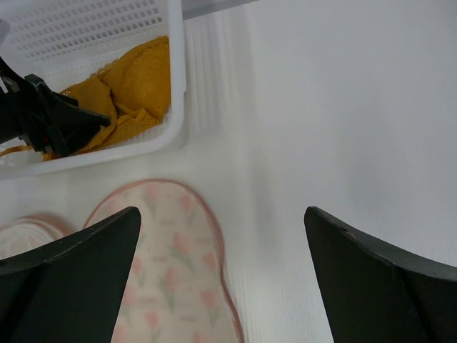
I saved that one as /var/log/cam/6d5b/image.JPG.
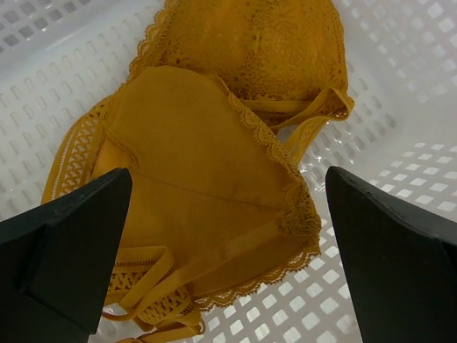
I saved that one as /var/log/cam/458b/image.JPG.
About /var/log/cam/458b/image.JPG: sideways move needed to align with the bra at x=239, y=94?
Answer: 0.7 centimetres to the right
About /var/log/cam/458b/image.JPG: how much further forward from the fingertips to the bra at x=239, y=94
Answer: 6.7 centimetres
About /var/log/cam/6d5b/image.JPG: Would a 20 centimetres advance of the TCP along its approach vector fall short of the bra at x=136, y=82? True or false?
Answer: true
